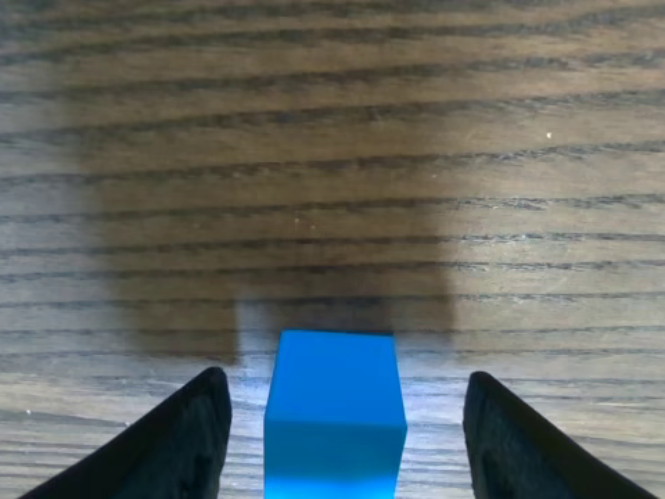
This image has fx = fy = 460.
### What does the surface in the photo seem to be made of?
It seems to be made of wood, with a visible dark grain.

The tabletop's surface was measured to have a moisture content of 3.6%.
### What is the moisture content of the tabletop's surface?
3.6%

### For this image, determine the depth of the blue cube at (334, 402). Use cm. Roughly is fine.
9 cm

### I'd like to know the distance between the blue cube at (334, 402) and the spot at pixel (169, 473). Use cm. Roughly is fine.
3 cm

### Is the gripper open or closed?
The gripper is open.

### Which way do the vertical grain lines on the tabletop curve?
The grain lines run roughly horizontally, not vertically.

